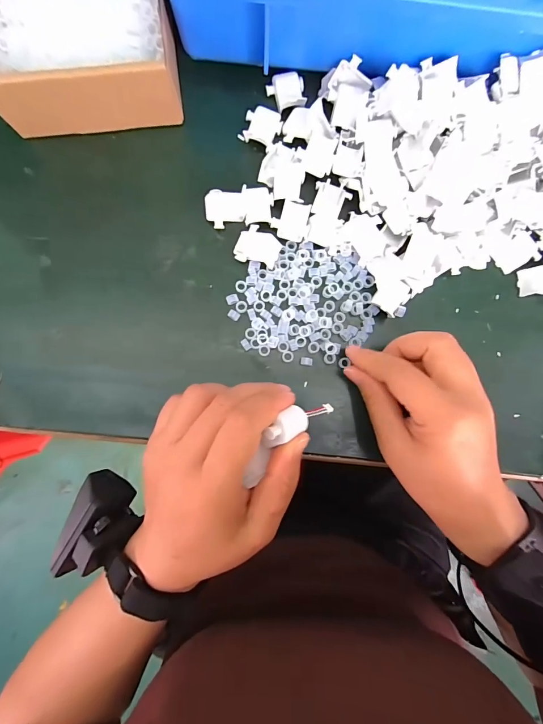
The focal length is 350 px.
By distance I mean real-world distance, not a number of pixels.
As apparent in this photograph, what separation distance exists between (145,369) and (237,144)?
0.197m

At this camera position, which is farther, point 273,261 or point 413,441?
point 273,261

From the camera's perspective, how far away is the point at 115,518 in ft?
0.753

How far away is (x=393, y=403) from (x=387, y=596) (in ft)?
0.661

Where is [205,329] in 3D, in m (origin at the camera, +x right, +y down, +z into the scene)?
(-0.052, -0.026, 0.273)

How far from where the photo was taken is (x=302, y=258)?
0.907ft

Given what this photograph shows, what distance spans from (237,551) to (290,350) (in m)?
0.141

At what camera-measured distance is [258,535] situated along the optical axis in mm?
197

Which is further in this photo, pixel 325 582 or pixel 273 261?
pixel 325 582

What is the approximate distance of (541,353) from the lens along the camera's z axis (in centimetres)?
28.1

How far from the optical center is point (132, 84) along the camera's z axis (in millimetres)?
240

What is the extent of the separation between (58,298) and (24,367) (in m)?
0.058

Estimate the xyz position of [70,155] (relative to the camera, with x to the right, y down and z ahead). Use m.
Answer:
(-0.162, -0.166, 0.280)

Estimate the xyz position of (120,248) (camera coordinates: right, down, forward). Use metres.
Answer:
(-0.120, -0.091, 0.278)

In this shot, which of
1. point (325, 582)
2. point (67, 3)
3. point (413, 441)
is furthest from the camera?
point (325, 582)

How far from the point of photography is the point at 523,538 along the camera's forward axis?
0.734 feet

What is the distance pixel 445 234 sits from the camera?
0.264 meters

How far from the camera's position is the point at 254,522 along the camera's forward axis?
7.69 inches

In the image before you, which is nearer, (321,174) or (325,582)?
(321,174)

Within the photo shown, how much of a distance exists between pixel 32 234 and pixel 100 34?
151 mm

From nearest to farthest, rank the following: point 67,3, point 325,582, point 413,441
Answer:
point 413,441 → point 67,3 → point 325,582

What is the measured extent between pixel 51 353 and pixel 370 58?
32.6 centimetres

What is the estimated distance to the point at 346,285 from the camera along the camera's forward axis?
27.9 centimetres
